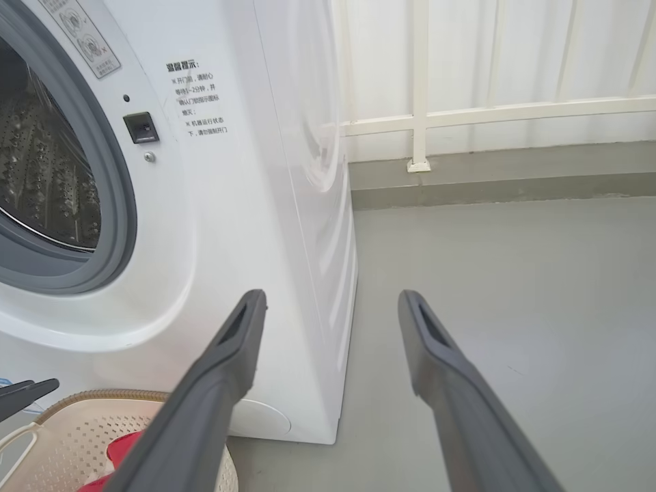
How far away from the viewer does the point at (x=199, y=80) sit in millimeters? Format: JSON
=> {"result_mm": 225}
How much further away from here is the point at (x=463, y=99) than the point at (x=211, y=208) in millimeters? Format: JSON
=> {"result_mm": 854}
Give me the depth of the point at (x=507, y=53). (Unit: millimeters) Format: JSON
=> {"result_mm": 1048}
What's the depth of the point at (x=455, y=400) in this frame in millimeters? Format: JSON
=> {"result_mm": 70}
